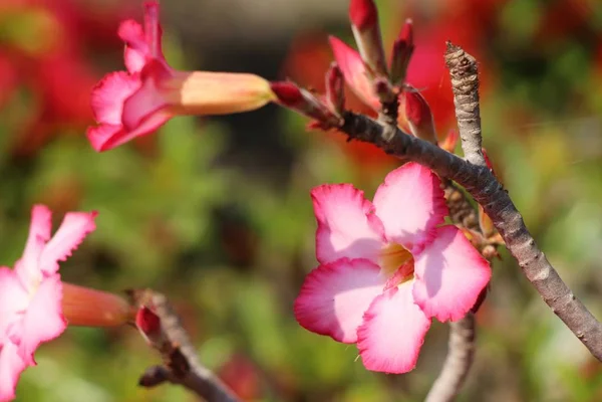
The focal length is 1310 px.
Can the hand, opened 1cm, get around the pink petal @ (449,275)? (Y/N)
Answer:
N.
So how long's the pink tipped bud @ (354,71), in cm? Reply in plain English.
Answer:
I'd guess 3cm.
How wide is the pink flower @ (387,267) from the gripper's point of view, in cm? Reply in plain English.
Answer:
Maybe 6cm.
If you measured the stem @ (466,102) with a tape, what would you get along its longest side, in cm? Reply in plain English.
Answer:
I'd put the stem @ (466,102) at 3cm.
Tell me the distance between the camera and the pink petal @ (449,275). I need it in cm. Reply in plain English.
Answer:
About 37cm.
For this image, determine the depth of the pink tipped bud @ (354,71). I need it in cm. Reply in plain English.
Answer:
Maybe 42cm.
